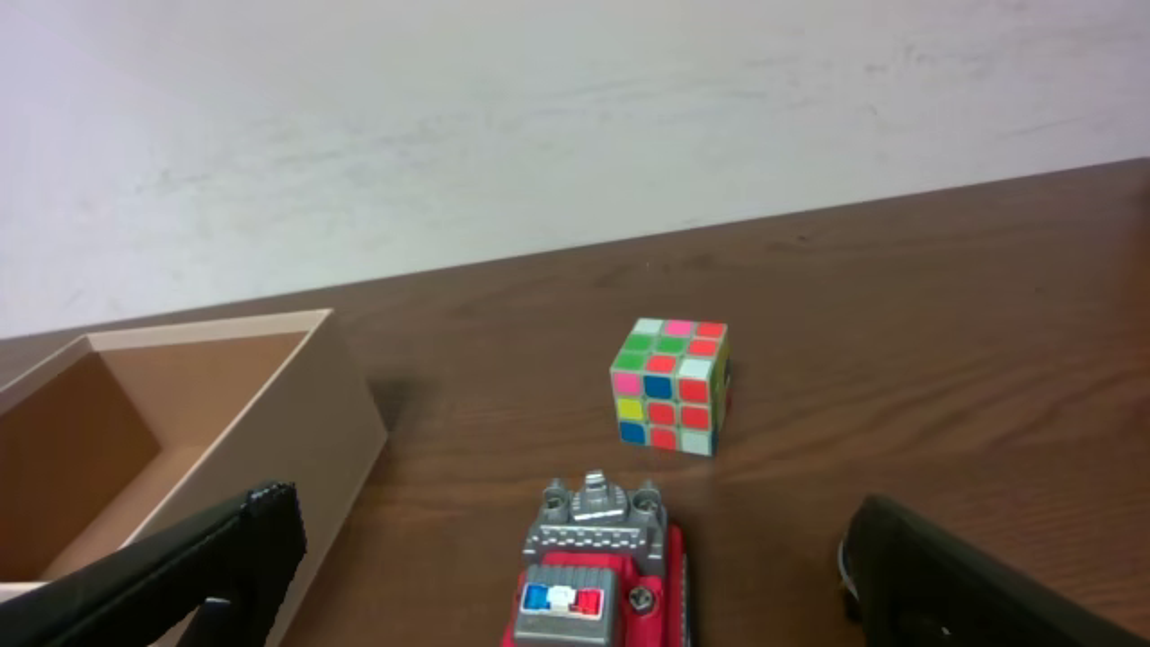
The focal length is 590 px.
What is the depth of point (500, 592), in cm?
27.7
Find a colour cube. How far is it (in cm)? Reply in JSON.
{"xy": [672, 360], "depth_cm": 31.9}
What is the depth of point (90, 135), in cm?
55.9
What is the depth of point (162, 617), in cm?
6.6
